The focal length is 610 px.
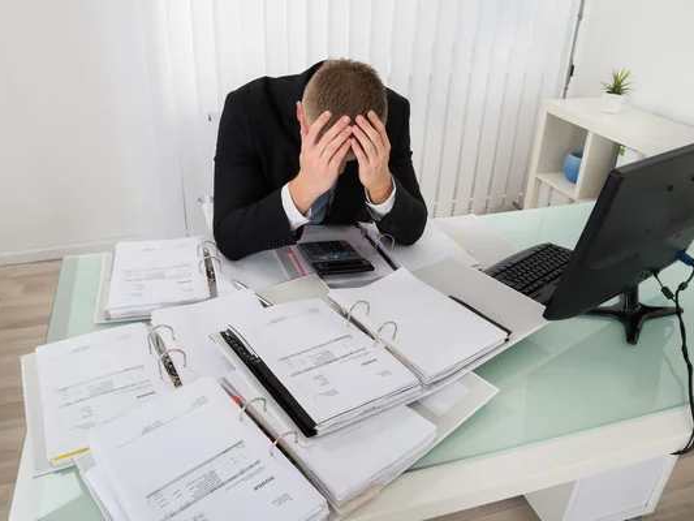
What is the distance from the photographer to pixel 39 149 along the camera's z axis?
2.63 metres

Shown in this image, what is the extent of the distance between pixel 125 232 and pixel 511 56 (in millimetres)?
2059

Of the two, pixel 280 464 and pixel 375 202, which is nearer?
pixel 280 464

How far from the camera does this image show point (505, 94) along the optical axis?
10.0 ft

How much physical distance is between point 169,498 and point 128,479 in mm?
63

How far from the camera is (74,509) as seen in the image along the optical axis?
80 cm

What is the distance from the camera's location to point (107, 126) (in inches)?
105

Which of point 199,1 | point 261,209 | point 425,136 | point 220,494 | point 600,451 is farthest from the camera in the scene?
point 425,136

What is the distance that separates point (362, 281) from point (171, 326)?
0.42 m

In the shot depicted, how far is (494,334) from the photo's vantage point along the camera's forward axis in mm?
1099

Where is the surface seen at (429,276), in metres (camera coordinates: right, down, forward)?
(0.18, 0.04, 1.32)

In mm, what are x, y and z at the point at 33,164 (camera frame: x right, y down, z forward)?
(-1380, -421, 2658)

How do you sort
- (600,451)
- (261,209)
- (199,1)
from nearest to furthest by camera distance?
1. (600,451)
2. (261,209)
3. (199,1)

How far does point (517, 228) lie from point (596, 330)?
460mm

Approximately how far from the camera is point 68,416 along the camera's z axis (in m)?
0.92

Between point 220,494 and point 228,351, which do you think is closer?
point 220,494

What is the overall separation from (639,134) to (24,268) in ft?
8.88

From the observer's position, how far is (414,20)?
2712 millimetres

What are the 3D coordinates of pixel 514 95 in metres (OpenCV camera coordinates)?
(0.85, -0.84, 3.07)

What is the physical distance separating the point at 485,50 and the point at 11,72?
2.09 metres

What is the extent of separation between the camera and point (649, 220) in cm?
107

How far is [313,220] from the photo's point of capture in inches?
61.4

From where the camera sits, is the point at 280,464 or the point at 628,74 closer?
the point at 280,464
